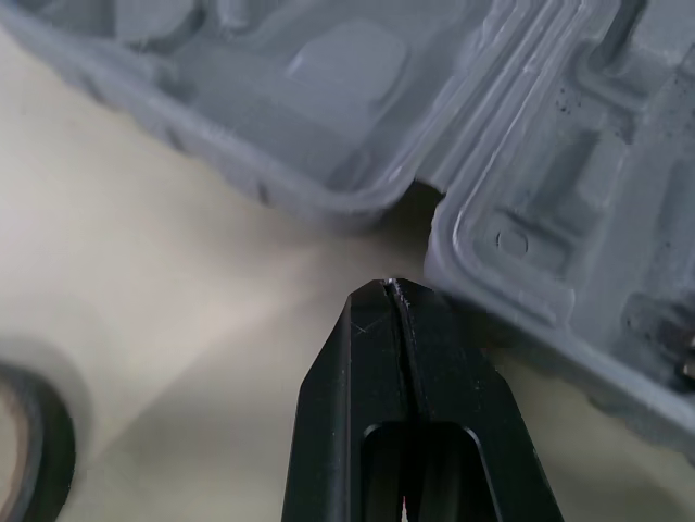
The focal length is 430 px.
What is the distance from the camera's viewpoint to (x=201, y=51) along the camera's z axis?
0.372 feet

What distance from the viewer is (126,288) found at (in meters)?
0.093

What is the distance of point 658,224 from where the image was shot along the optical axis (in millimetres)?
108

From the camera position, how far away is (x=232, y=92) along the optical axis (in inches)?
4.32

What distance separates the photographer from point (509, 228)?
0.096 metres

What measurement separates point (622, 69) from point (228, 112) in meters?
0.112

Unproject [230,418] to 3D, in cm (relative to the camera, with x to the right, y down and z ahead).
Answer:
(-2.4, 3.2, 8.5)

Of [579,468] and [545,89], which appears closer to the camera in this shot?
[579,468]

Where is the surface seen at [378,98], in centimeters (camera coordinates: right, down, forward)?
(0.8, -4.3, 11.5)

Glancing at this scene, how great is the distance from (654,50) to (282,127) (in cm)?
10.8

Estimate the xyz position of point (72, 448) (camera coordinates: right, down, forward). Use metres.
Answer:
(-0.053, 0.037, 0.081)

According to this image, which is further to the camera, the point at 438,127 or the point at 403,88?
the point at 403,88

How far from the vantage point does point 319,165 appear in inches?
4.07

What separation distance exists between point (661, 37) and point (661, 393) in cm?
10.3

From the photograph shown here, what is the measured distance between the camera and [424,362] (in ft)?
0.210

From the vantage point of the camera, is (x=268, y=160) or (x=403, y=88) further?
(x=403, y=88)

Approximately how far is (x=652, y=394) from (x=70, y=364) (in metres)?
0.115

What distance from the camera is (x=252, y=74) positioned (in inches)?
4.45

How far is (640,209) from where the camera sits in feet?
0.356

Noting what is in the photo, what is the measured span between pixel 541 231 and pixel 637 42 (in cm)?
7.1
